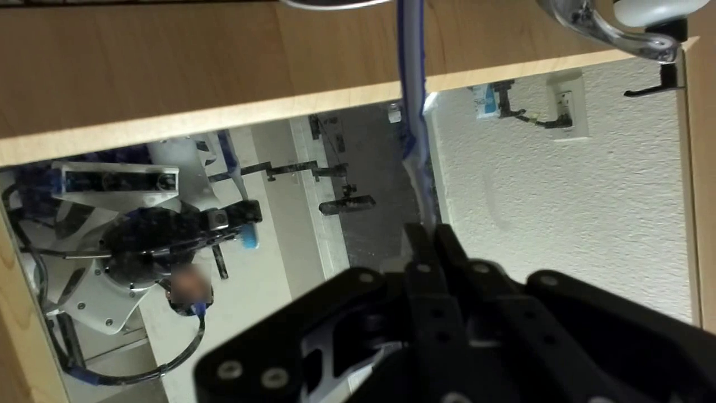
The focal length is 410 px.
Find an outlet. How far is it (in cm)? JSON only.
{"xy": [565, 84], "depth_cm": 78.0}
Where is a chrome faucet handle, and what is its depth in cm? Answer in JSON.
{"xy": [655, 46], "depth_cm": 26.8}
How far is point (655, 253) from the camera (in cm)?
72.1
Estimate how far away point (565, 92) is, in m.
0.783
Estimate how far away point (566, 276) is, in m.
0.122
